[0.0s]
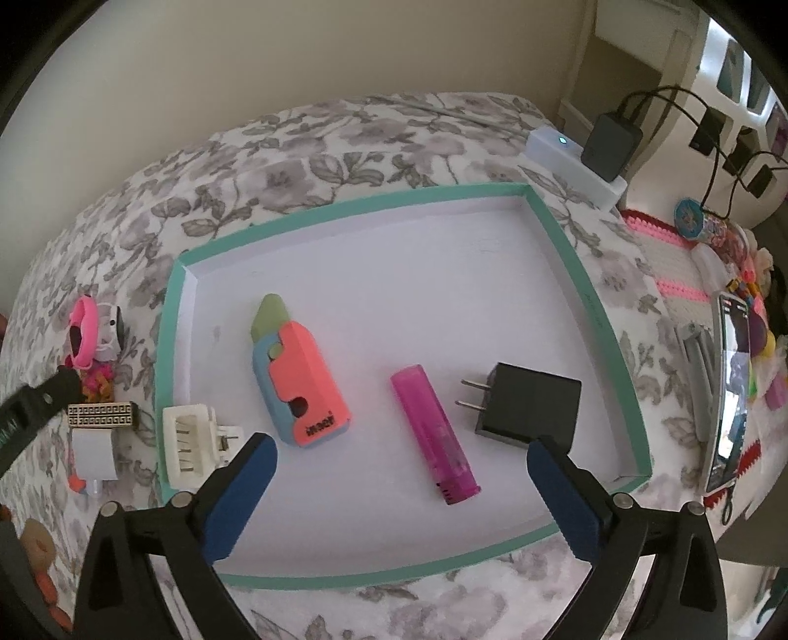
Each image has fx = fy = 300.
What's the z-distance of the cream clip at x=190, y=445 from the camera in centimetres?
14
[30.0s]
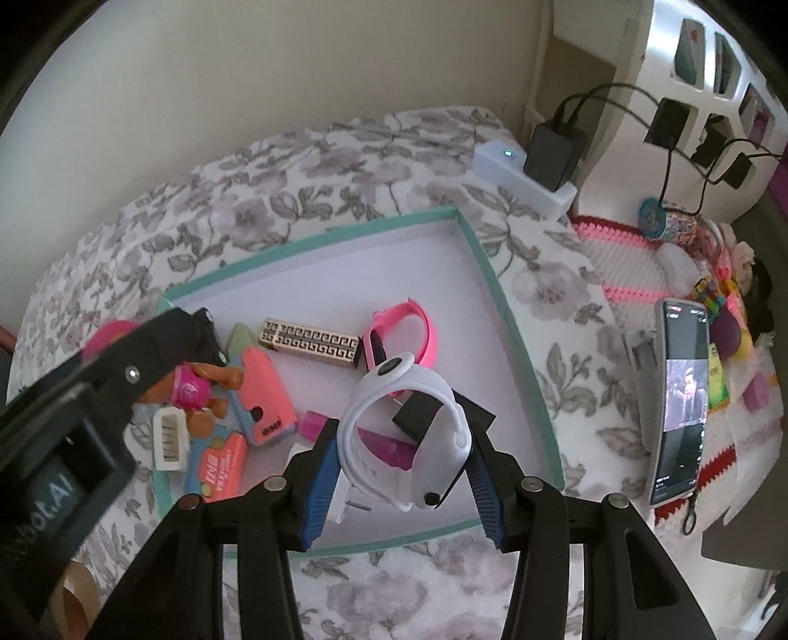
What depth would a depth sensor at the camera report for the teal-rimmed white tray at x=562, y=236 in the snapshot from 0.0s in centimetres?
19
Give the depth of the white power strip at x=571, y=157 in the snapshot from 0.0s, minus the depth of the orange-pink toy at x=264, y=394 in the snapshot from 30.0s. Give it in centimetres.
3
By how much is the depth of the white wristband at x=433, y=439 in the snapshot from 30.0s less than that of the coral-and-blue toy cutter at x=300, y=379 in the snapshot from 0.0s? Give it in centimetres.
5
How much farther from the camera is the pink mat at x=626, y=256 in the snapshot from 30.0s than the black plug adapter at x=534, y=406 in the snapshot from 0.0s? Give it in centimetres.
12
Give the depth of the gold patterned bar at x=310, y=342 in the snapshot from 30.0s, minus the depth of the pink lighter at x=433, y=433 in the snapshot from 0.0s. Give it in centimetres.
5
